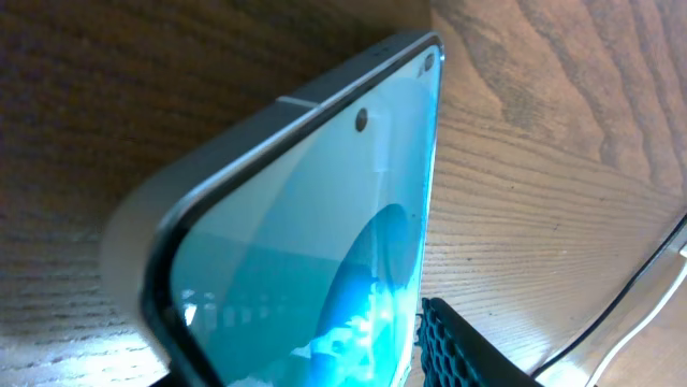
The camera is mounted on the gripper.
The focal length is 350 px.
**You're looking through the wrist camera. How would you move to aim straight at the phone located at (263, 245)?**
Jog 0.5 inches to the left and 1.5 inches up.

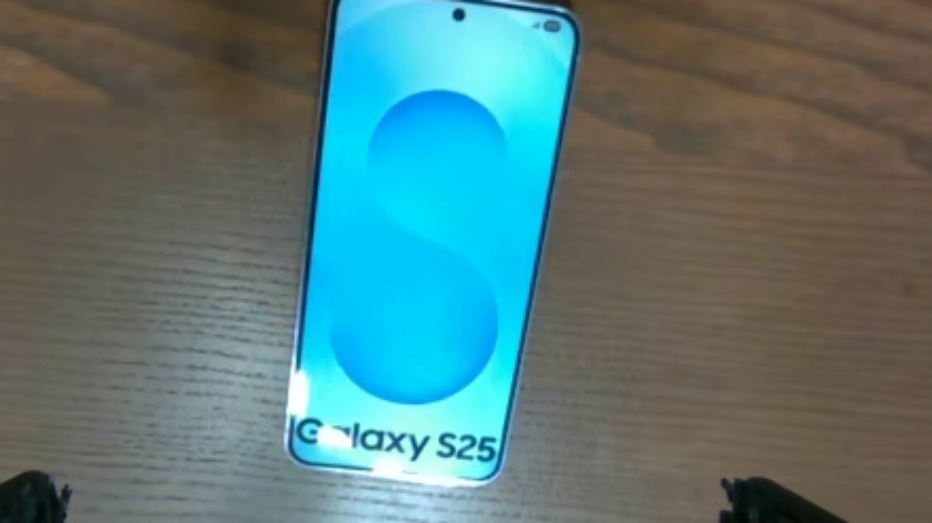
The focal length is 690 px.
**You're looking through the wrist camera. How would you move to aim straight at the phone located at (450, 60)?**
Jog 0.7 inches to the right and 1.6 inches up.

